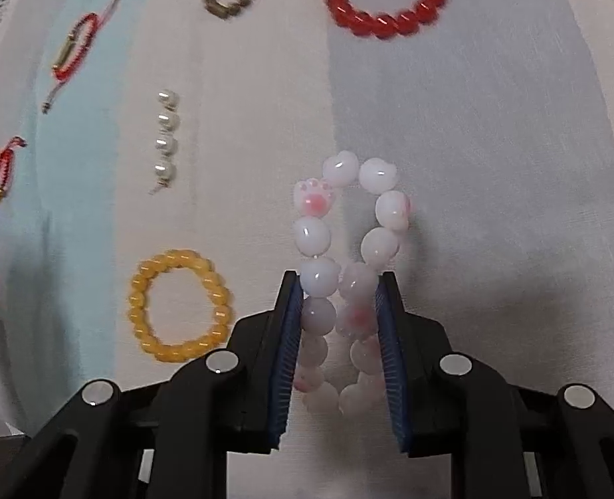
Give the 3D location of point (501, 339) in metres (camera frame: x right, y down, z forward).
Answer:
(0.088, 0.045, 0.172)

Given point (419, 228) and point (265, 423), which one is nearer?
point (265, 423)

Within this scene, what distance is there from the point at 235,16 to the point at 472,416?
0.271 meters

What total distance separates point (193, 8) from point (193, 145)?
117 millimetres

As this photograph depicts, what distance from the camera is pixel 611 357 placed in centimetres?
15.1

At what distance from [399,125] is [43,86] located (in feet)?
1.095

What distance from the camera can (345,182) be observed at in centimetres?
12.4

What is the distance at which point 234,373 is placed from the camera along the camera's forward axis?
0.078 metres

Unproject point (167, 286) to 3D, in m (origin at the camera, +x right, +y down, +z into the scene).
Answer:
(-0.082, 0.023, 0.230)

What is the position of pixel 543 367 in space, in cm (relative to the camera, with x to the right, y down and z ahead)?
(10.8, 5.9, 16.3)

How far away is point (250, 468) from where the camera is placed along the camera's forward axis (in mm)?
206

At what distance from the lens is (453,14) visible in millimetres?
197

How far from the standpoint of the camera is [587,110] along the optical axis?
168mm

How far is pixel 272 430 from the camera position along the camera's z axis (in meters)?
0.069

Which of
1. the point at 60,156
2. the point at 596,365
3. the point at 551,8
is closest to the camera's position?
the point at 596,365

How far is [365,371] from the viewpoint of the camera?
0.124 metres

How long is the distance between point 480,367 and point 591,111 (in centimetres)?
17.3

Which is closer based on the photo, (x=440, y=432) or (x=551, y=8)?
(x=440, y=432)

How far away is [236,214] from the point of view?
221 mm

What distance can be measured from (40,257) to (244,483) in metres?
0.220

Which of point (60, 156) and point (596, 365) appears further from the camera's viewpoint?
point (60, 156)

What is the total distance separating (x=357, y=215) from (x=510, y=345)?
0.319ft

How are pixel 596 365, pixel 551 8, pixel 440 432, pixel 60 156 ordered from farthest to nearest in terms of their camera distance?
pixel 60 156 → pixel 551 8 → pixel 596 365 → pixel 440 432
